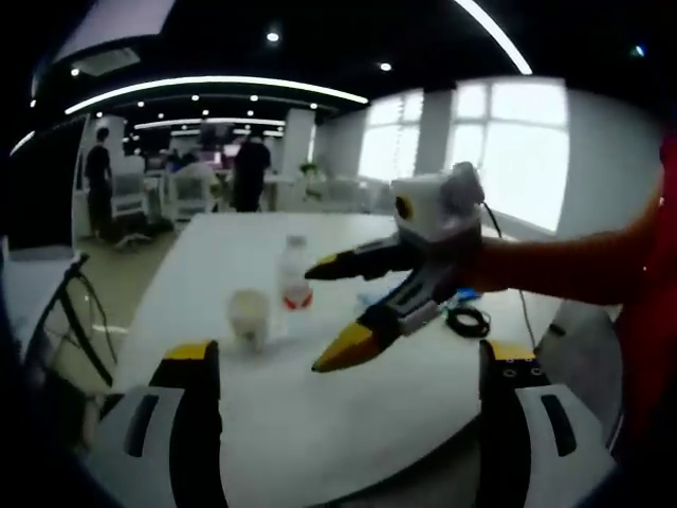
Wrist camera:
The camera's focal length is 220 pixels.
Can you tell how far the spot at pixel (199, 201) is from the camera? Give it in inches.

Somewhere near 81.7 inches.

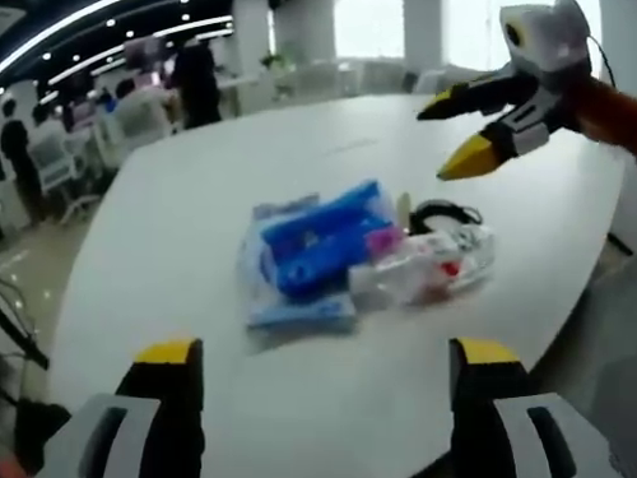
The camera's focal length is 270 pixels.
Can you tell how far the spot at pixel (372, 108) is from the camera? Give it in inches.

Somewhere near 38.6 inches.

